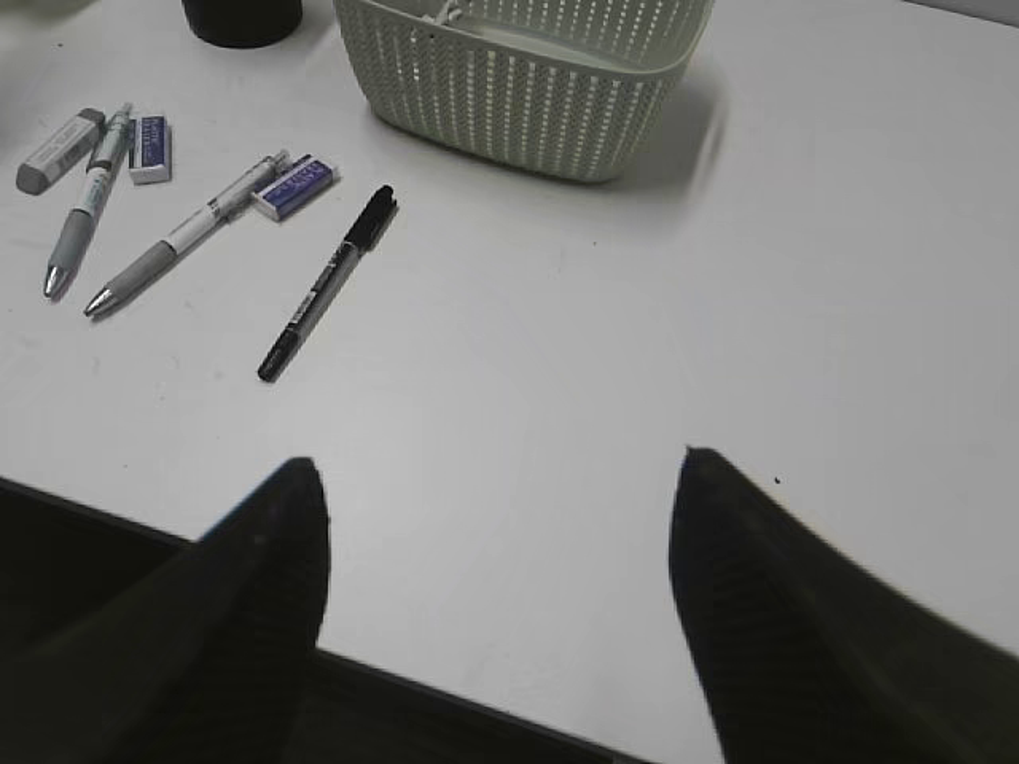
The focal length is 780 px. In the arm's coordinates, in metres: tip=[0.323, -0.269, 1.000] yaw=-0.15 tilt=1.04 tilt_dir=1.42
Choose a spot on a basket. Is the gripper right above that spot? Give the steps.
Basket: pixel (543, 86)
Where the gripper would land: (488, 741)
Gap right in the image ≈ 0.027 m
Gap up in the image ≈ 0.292 m
Image right, in the arm's axes = (cos(yaw), sin(yaw)) = (cos(-0.15), sin(-0.15)) = (0.989, -0.149)
Image up, in the arm's axes = (-sin(yaw), cos(yaw)) = (0.149, 0.989)
Move = gap right * image right + gap up * image up = 0.027 * (0.989, -0.149) + 0.292 * (0.149, 0.989) = (0.070, 0.285) m
Target = tip + move = (0.323, -0.269) + (0.070, 0.285) = (0.393, 0.016) m
Distance to move = sqrt(0.070^2 + 0.285^2) = 0.293 m
Lined up (within 0.02 m)? 0.293 >= 0.02, so no
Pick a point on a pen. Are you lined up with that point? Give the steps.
Pen: pixel (370, 223)
Where the gripper would land: (488, 741)
Gap right in the image ≈ -0.064 m
Gap up in the image ≈ 0.252 m
Image right, in the arm's axes = (cos(yaw), sin(yaw)) = (cos(-0.15), sin(-0.15)) = (0.989, -0.149)
Image up, in the arm's axes = (-sin(yaw), cos(yaw)) = (0.149, 0.989)
Move = gap right * image right + gap up * image up = -0.064 * (0.989, -0.149) + 0.252 * (0.149, 0.989) = (-0.026, 0.259) m
Target = tip + move = (0.323, -0.269) + (-0.026, 0.259) = (0.297, -0.010) m
Distance to move = sqrt((-0.026)^2 + 0.259^2) = 0.260 m
Lined up (within 0.02 m)? 0.260 >= 0.02, so no
